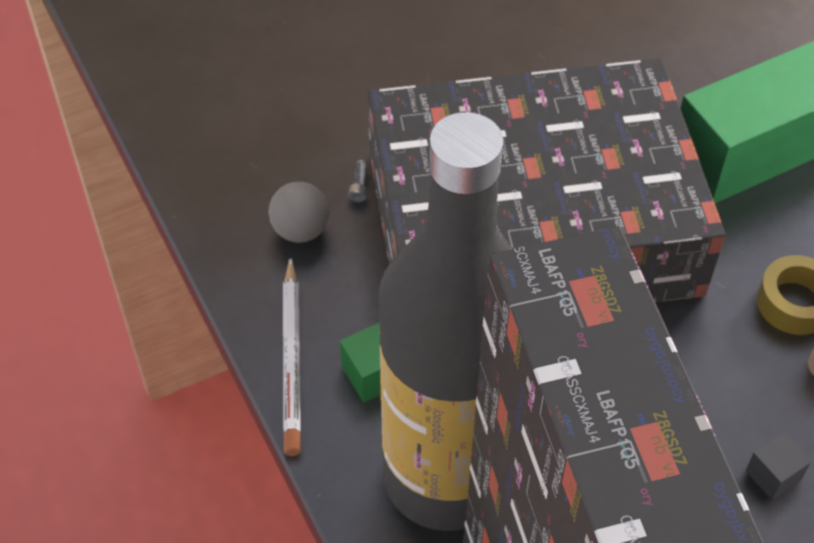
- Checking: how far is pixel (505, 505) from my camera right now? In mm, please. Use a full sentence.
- In camera coordinates, pixel (505, 505) has a depth of 623 millimeters.
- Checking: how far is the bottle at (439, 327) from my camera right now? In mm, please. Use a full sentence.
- In camera coordinates, the bottle at (439, 327) has a depth of 619 millimeters.
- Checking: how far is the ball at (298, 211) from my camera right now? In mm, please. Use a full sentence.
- In camera coordinates, the ball at (298, 211) has a depth of 870 millimeters.
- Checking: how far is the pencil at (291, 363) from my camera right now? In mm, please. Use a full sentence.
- In camera coordinates, the pencil at (291, 363) has a depth of 835 millimeters.
